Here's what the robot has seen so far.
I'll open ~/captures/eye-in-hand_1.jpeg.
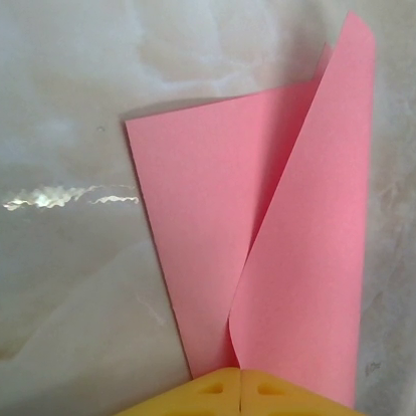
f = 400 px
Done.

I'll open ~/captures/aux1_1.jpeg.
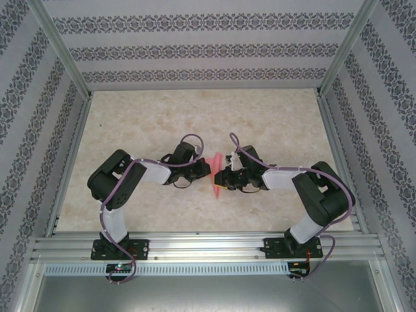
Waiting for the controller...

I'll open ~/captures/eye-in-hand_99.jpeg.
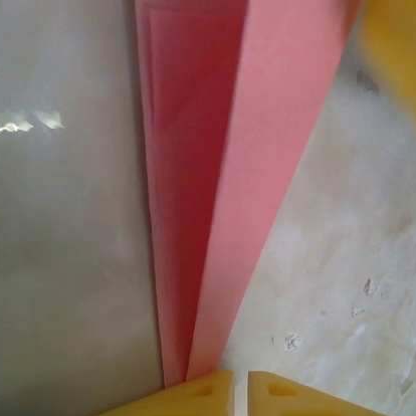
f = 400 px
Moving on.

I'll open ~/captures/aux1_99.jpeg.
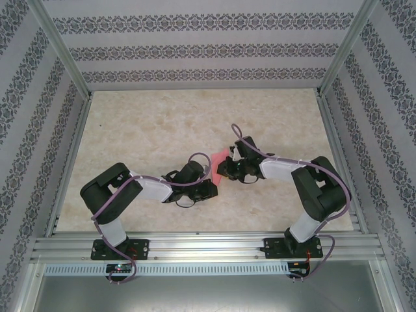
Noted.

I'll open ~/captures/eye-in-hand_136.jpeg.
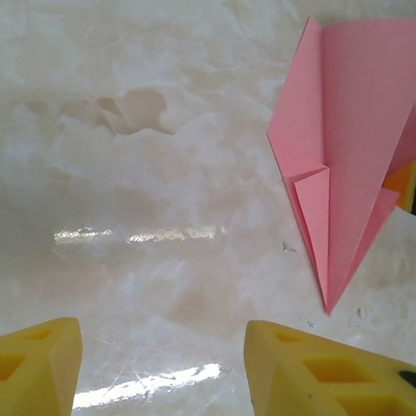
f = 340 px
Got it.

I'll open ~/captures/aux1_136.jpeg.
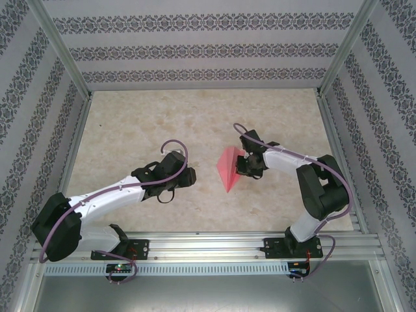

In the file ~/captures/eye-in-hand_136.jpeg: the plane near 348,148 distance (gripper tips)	19.9 centimetres.
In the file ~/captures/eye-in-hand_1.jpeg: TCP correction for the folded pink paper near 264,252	0.6 centimetres right and 2.9 centimetres up.
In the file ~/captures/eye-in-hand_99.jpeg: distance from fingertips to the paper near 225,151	5.9 centimetres.
